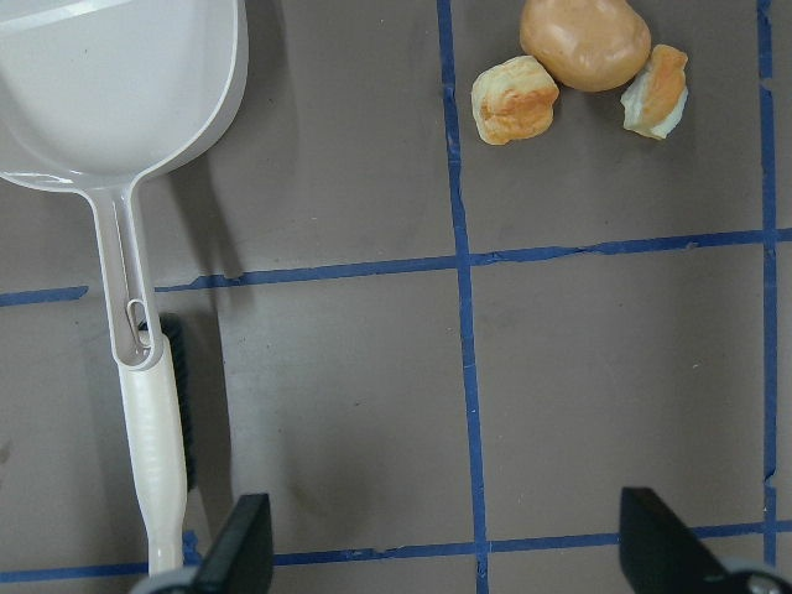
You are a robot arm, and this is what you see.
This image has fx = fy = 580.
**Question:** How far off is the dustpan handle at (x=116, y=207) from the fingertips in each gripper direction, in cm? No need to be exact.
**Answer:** 21 left / 9 up / 24 forward

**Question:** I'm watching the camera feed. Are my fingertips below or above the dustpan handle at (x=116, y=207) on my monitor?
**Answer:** below

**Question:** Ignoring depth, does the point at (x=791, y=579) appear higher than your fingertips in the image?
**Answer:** no

